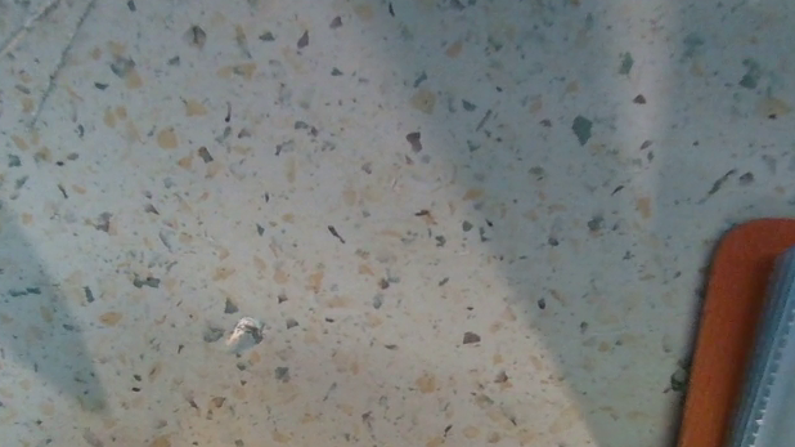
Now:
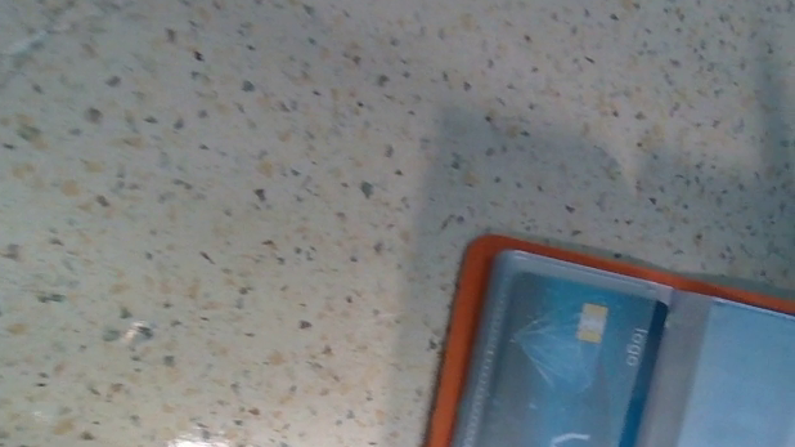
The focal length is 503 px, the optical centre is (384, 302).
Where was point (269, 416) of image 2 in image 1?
out of view
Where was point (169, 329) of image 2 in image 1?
[283, 331]
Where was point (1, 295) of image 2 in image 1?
[94, 276]
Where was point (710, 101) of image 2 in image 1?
out of view
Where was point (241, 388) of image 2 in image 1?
[375, 420]
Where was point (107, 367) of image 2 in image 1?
[208, 375]
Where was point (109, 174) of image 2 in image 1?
[214, 117]
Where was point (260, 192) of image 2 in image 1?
[415, 138]
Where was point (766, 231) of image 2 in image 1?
out of view
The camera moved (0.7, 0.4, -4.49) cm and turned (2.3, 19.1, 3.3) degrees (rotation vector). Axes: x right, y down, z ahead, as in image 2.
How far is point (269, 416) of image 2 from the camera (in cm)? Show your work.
In image 1: out of view, so can't triangulate
Depth by eye: about 13.6 cm
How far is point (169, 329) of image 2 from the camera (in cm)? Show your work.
In image 1: (283, 331)
Lens distortion: small
Corrected for the turn = (283, 331) rotated by (-2.3, -19.1, -3.3) degrees = (90, 369)
Disparity in x = 90 - 169 = -79 px
Pixels from centre = 90 - 384 = -294 px
Depth = (focal length * move right - pixels from centre * move ahead) / disparity = (503 * 0.7 - (-294) * (-4.49)) / (-79) = (352.1 - 1320.06) / (-79) = -967.96 / (-79) = 12.3 cm
